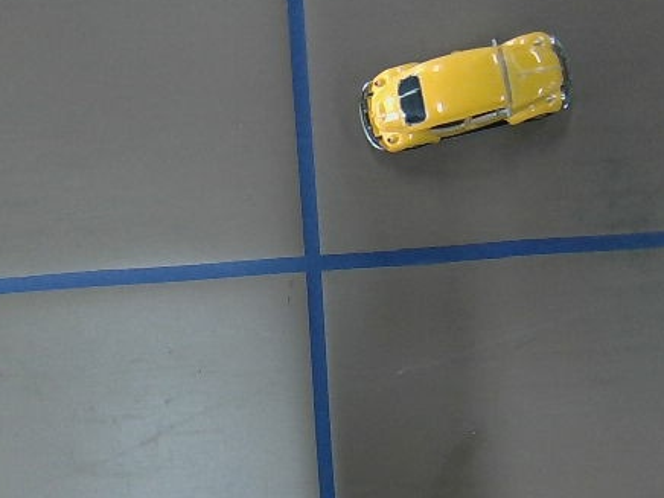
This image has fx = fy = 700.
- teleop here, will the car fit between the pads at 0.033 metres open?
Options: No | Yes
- No
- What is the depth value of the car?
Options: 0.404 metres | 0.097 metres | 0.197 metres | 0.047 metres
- 0.404 metres
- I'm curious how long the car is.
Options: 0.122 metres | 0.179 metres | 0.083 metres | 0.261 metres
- 0.122 metres
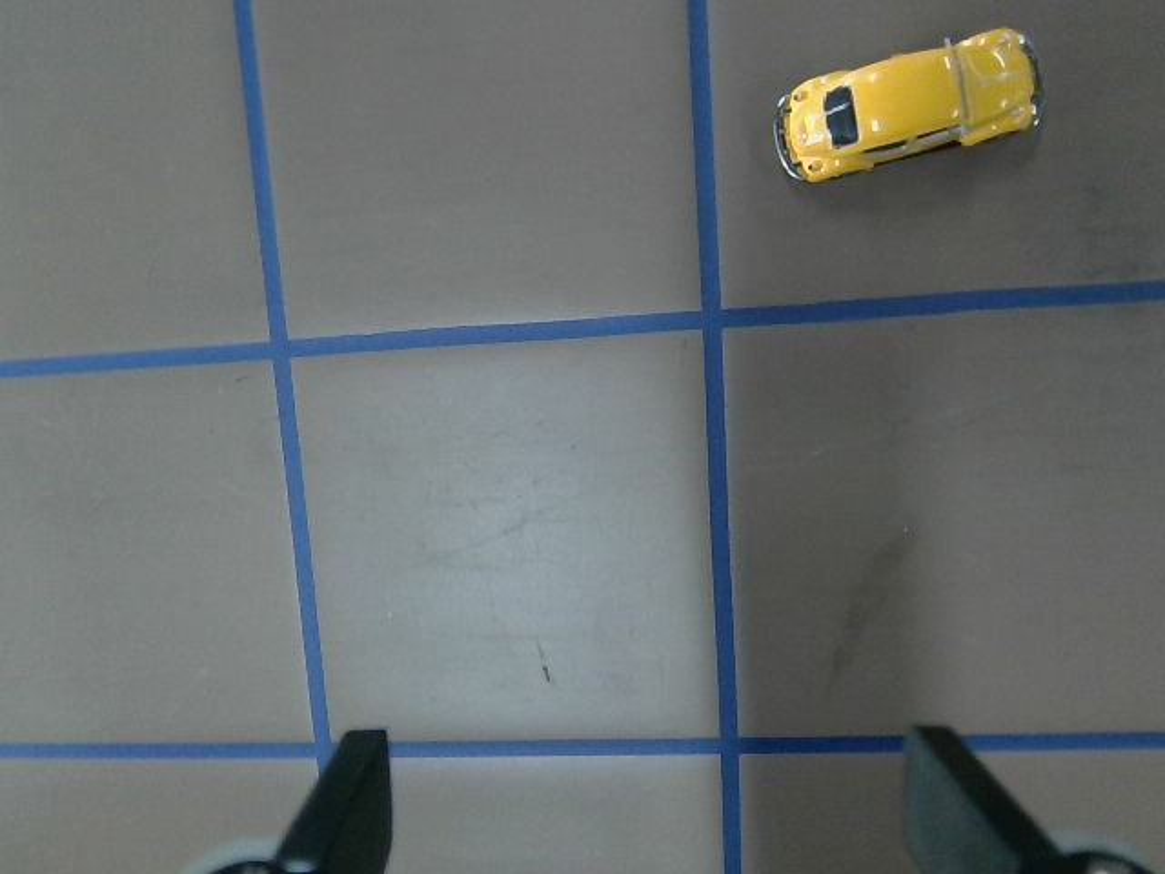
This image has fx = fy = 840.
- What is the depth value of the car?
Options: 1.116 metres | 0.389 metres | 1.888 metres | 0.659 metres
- 0.389 metres
